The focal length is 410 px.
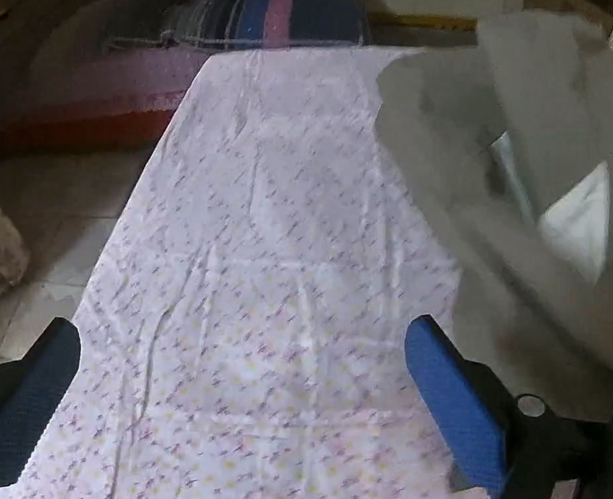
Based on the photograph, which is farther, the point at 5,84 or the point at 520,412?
the point at 5,84

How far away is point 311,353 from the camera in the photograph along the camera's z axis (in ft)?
0.82

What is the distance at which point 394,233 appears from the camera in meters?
0.31

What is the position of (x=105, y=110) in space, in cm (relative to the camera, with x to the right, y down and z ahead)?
(-77.2, -53.8, 138.1)

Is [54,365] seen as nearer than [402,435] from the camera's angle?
Yes

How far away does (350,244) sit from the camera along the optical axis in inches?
12.09

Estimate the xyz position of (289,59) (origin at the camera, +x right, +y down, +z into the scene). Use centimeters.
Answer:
(-1.8, -25.9, 51.6)

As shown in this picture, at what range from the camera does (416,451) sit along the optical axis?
8.19 inches

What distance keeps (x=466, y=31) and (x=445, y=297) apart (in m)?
2.76

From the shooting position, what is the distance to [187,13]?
1223 millimetres

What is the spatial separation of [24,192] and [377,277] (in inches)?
68.72

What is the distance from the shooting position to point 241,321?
266 millimetres

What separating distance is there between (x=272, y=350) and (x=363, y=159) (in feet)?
0.66

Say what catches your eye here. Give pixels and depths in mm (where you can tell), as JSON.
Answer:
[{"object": "floral sheet", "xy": [258, 262], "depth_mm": 299}, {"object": "large garment", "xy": [522, 154]}]

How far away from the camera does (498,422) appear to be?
0.07 m

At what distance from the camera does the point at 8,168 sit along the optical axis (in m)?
1.57

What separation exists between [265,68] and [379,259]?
0.34 m
